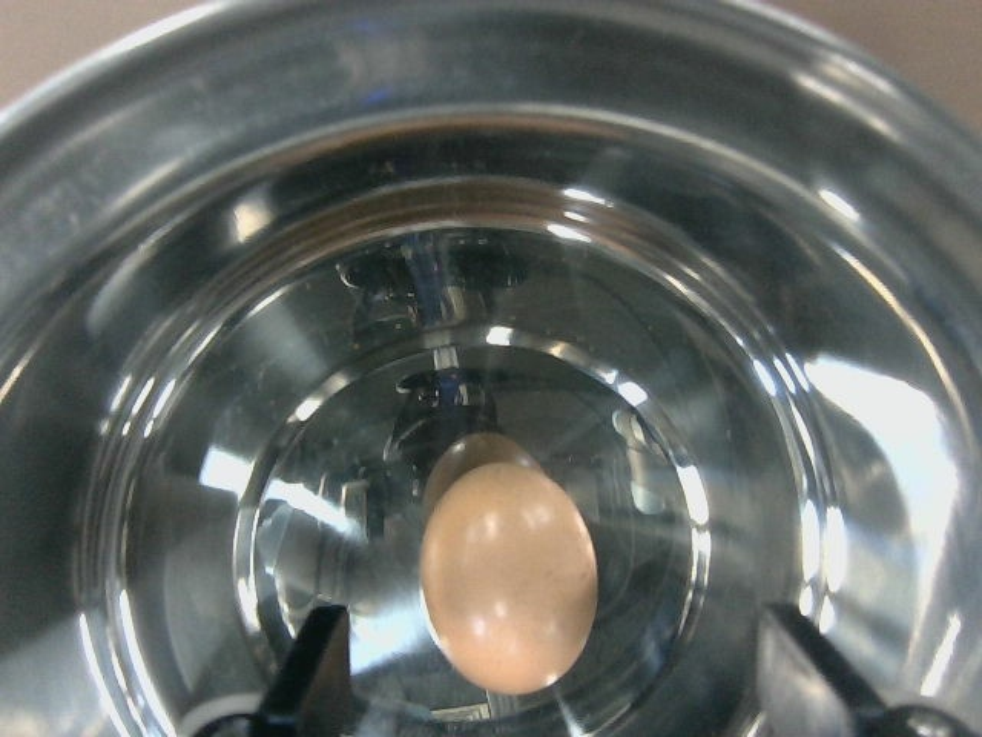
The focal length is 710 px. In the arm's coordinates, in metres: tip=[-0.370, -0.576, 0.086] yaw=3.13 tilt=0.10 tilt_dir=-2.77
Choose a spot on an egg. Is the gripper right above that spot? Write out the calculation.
Egg: pixel (507, 573)
Where the gripper would land: (549, 623)
Gap right in the picture ≈ -0.009 m
Gap up in the picture ≈ 0.013 m
Picture right, in the arm's axes = (cos(yaw), sin(yaw)) = (cos(3.13), sin(3.13)) = (-1.000, 0.012)
Picture up, in the arm's axes = (-sin(yaw), cos(yaw)) = (-0.012, -1.000)
Move = gap right × picture right + gap up × picture up = -0.009 × (-1.000, 0.012) + 0.013 × (-0.012, -1.000) = (0.009, -0.013) m
Goal = tip + move = (-0.370, -0.576) + (0.009, -0.013) = (-0.361, -0.589) m
Distance to move = √(0.009² + (-0.013)²) = 0.016 m
Lined up (within 0.02 m)? 0.016 < 0.02, so yes
